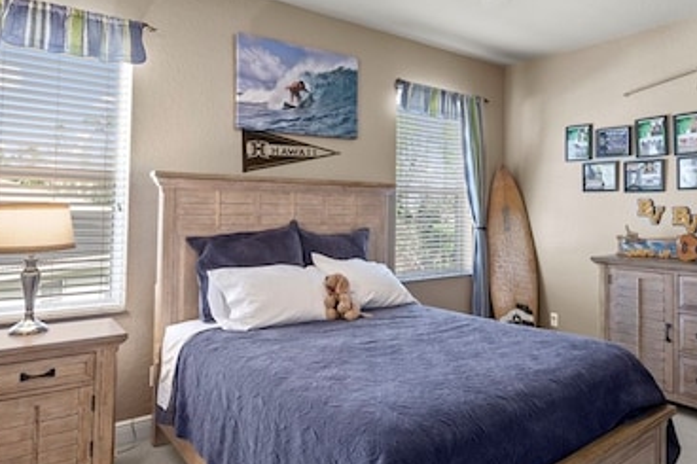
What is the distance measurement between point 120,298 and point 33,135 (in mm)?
925

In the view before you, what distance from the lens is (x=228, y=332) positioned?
259 centimetres

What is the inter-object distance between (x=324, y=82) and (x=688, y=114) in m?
2.55

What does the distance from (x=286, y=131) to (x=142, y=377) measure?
1.72 meters

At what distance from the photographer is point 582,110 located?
4.05m

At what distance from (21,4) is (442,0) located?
7.42 feet

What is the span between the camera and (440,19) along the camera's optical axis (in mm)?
3670

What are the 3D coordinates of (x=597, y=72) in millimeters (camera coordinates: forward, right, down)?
(3950, 2033, -1291)

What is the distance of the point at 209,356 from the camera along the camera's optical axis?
7.66ft

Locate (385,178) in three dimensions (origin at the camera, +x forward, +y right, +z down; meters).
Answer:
(4.02, 0.32, -0.41)

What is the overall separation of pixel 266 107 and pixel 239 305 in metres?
1.40

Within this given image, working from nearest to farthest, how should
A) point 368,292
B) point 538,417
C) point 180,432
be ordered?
point 538,417 < point 180,432 < point 368,292

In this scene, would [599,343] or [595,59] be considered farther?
[595,59]

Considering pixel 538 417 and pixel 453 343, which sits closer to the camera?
pixel 538 417

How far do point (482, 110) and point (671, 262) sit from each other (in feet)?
7.03

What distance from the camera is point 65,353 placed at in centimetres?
239

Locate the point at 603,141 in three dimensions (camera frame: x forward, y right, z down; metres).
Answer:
(3.87, 2.04, -0.73)

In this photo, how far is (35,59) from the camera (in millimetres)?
2873

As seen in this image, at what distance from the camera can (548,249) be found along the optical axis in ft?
14.2

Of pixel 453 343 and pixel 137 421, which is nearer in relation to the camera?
pixel 453 343

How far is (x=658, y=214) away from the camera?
11.4 feet

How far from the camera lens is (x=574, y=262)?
161 inches

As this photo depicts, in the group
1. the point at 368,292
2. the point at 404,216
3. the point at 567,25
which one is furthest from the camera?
the point at 404,216
